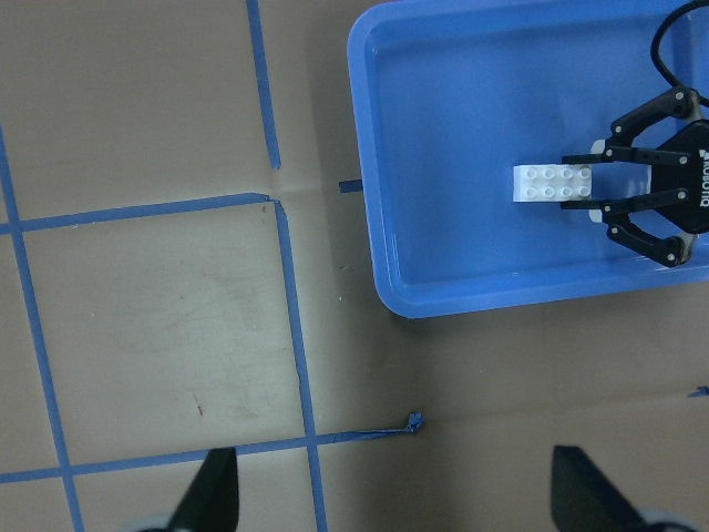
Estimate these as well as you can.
From the viewpoint of this photo, the white block seen at (x=537, y=182) is 45.3 centimetres away.
The width of the white block seen at (x=537, y=182) is 3.2 centimetres.
Lengthwise, the white block seen at (x=537, y=182) comes in at around 6.7 centimetres.
